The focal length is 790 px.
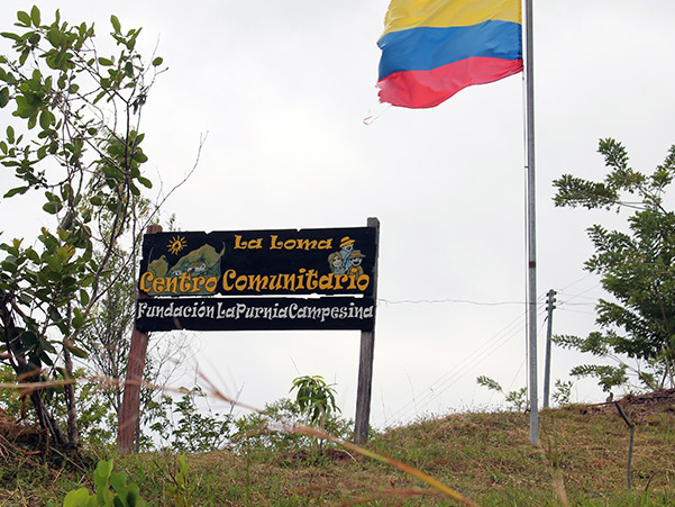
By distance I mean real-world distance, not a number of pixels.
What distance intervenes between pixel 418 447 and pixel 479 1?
4996 mm

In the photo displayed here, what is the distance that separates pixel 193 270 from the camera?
8833 mm

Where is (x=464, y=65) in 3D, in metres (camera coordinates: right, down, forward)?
(1.40, -2.09, 8.95)

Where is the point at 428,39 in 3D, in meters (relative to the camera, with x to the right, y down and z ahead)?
(1.03, -2.46, 9.19)

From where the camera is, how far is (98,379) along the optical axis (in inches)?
54.1

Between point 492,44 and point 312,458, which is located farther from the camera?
point 492,44

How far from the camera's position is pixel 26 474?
4332 millimetres

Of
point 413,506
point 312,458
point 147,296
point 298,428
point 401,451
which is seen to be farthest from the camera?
point 147,296

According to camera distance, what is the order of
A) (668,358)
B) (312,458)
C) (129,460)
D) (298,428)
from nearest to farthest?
(298,428) < (129,460) < (312,458) < (668,358)

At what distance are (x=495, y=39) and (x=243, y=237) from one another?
3.54m

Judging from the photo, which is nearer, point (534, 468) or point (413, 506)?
point (413, 506)

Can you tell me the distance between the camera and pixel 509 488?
4.91m

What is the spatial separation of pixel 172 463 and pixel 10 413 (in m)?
1.09

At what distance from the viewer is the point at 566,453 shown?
25.1ft

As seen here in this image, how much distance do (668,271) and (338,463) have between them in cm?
641

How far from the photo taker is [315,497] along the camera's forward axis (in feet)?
14.8

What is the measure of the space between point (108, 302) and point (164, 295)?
12.9 ft

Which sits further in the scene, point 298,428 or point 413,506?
point 413,506

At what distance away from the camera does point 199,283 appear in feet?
28.7

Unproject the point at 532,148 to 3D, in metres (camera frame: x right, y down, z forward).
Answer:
(1.96, -1.06, 8.19)

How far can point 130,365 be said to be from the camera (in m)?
8.55

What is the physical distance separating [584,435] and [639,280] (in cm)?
397

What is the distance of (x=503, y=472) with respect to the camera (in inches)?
266
